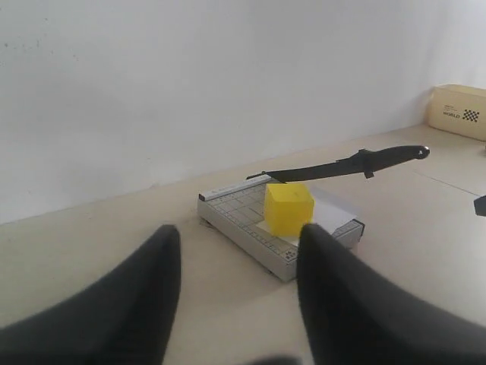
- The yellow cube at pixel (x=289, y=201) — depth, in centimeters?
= 53.4
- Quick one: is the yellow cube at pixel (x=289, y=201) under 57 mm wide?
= No
